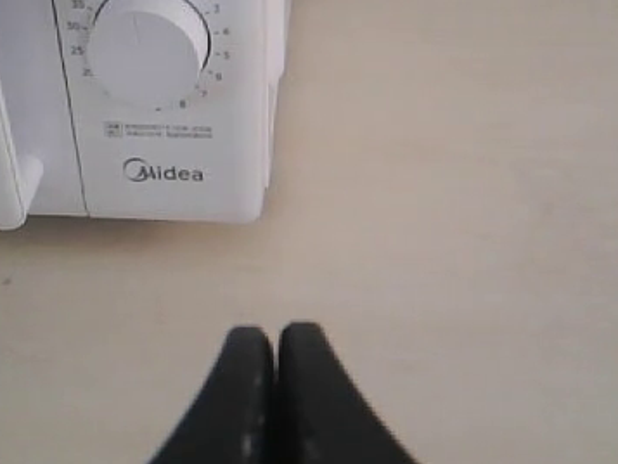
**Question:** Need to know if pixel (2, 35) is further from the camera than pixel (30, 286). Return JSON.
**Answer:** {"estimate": false}

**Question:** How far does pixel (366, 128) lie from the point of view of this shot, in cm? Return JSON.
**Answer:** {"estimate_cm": 50.1}

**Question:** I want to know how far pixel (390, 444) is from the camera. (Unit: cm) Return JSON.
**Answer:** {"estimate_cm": 8.9}

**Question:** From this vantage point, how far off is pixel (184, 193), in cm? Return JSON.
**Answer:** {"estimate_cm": 38.9}

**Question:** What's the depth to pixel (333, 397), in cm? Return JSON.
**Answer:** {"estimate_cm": 9.7}

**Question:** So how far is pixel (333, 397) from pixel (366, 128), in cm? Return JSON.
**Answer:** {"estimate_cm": 41.3}

